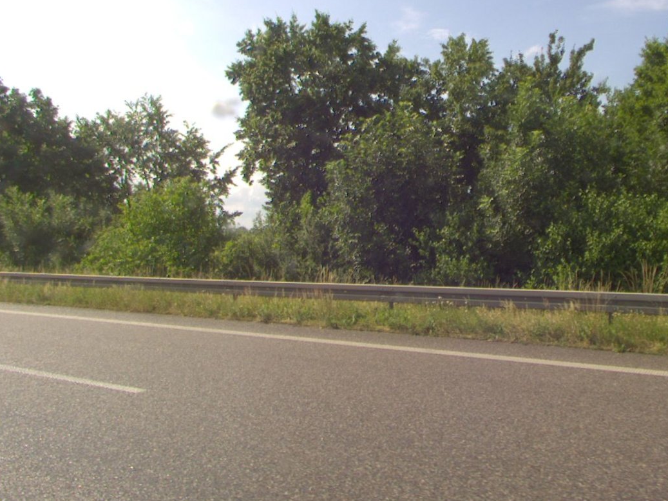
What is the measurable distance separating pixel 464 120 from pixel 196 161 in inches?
841

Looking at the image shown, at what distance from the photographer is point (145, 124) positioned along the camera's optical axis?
120ft

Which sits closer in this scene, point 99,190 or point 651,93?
point 651,93

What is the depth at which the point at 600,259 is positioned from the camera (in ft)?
39.3

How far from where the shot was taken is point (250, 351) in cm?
917

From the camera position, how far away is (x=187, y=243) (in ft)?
62.8

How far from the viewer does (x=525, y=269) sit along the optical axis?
13.9m

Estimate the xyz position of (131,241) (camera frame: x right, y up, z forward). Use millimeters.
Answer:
(-6031, 260, 19411)

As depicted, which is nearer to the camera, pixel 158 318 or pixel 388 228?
pixel 158 318

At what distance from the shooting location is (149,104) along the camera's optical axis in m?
35.2

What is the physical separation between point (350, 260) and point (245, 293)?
145 inches

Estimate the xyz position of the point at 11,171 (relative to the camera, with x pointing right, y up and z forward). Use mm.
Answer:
(-14531, 3452, 29649)

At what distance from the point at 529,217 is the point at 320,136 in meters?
9.53

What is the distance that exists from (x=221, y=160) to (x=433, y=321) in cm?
2869

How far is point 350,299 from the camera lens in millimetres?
12424

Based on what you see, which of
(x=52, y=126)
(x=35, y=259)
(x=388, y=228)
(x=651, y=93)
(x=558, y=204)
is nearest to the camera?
(x=558, y=204)

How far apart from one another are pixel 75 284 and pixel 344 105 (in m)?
10.5

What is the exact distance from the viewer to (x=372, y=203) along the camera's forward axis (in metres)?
16.0

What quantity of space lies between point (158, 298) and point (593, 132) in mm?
10582

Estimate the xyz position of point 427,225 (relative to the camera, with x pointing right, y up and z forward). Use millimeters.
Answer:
(2347, 607, 15670)

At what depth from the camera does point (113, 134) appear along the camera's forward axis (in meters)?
36.6

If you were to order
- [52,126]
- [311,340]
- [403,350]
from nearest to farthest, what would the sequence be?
[403,350] < [311,340] < [52,126]

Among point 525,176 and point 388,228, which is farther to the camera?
point 388,228
